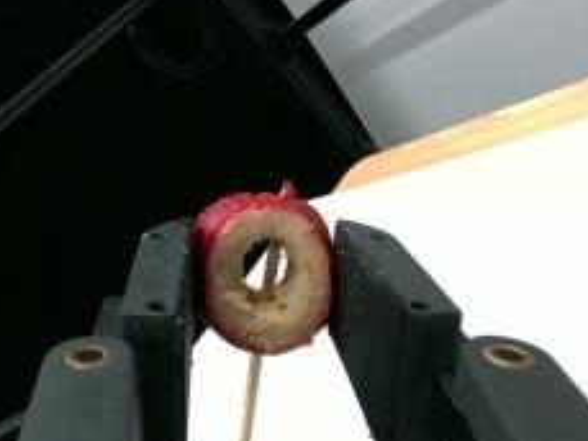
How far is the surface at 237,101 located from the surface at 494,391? ~1.56 m
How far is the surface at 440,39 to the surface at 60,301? ~1.23 m
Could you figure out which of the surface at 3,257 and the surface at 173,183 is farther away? the surface at 173,183
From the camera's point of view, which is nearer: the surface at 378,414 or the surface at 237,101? the surface at 378,414
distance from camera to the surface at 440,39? ~1.63 m
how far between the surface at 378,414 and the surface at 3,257 ~1.28 m
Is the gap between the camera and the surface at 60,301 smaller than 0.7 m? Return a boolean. false
